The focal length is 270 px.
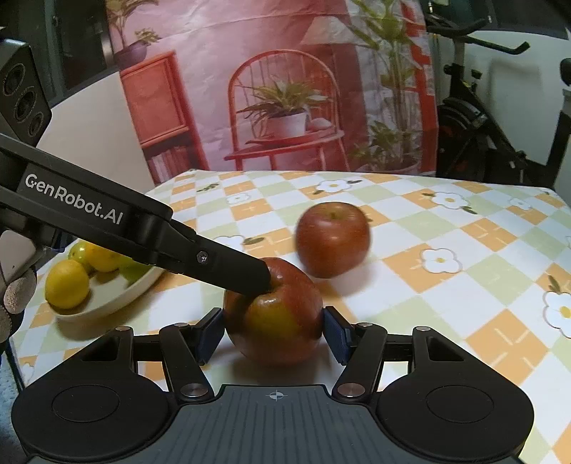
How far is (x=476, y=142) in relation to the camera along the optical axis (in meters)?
0.83

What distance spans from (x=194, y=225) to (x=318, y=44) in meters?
0.82

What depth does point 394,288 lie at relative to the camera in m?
0.20

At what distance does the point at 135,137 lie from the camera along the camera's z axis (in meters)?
1.01

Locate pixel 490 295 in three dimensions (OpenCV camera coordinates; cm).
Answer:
(17.3, 3.7, 15.8)

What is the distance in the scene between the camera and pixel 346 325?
10.5cm

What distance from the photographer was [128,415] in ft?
0.14

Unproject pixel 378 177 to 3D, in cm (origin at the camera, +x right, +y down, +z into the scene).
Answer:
(17.0, -11.7, 39.9)

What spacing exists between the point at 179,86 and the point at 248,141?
0.32 meters

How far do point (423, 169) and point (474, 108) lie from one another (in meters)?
0.40

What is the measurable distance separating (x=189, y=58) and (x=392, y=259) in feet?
2.83

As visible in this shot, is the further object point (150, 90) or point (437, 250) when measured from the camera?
point (150, 90)

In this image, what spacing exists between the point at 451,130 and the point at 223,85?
3.305 ft

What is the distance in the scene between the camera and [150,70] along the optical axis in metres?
0.66

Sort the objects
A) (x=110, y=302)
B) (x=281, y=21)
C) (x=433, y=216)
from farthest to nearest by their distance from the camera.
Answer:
(x=281, y=21)
(x=433, y=216)
(x=110, y=302)

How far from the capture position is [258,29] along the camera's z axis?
2.176 feet

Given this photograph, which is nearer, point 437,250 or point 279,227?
point 437,250

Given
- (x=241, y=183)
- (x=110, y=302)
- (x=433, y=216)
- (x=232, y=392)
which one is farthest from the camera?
(x=241, y=183)

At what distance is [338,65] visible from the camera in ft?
2.55

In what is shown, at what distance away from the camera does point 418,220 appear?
26.9 cm

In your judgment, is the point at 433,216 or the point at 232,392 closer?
the point at 232,392

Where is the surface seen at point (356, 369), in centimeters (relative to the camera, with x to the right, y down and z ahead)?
(2.3, 3.3, 6.6)

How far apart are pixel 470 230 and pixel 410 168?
97.2 cm
